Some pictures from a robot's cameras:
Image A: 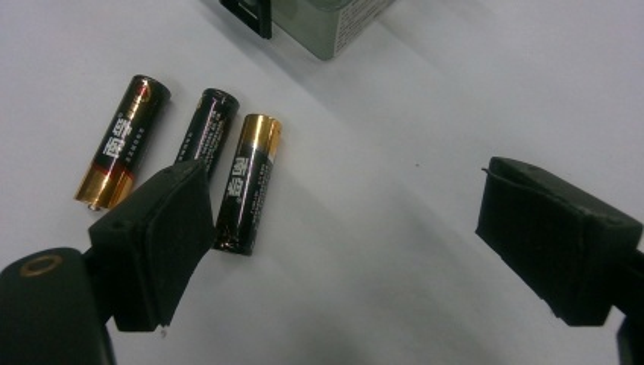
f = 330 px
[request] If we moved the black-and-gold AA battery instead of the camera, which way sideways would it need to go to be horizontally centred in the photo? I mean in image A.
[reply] Right.
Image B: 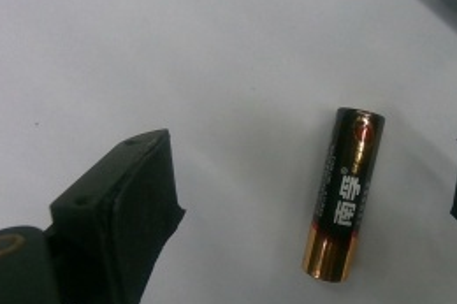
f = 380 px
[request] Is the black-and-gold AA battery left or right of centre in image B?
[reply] Right.
